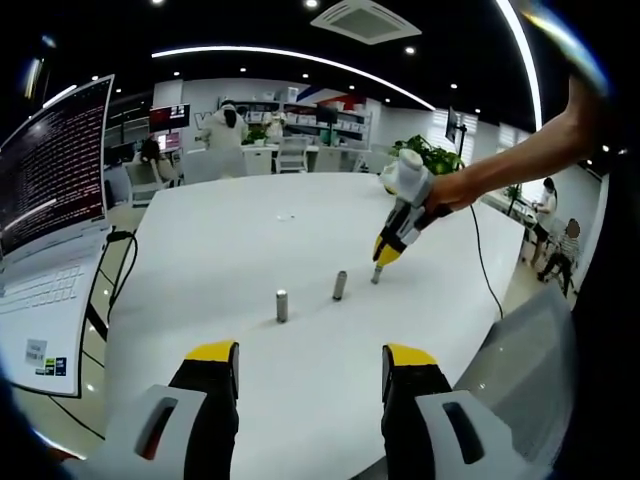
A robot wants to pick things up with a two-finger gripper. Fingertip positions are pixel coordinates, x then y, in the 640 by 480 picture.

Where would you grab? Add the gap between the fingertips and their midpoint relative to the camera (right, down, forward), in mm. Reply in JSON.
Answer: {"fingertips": [[267, 306], [297, 308]], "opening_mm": 44, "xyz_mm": [-46, 84, 293]}

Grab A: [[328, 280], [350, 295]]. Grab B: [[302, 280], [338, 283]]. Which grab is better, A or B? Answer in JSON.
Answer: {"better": "A", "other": "finger_hits_object"}

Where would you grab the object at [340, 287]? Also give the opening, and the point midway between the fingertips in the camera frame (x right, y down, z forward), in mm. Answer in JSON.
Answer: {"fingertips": [[325, 284], [353, 290]], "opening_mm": 49, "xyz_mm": [41, 63, 343]}

